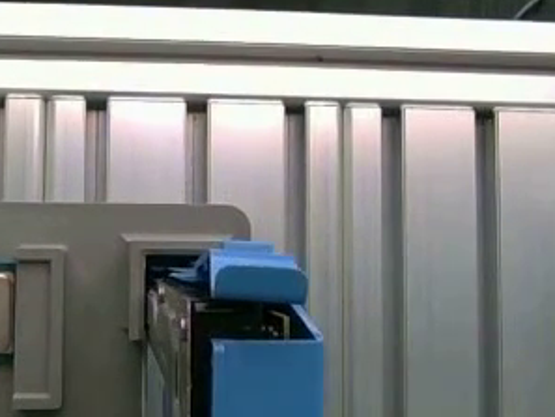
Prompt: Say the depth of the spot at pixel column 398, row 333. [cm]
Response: About 30.2 cm

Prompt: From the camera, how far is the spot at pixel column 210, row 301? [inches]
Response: About 5.4 in

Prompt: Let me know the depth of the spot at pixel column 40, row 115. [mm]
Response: About 276 mm

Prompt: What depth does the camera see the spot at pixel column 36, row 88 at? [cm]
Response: About 27.6 cm

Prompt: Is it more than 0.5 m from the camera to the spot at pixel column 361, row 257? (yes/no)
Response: No

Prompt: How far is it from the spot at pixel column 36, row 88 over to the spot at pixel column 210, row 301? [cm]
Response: About 17.3 cm

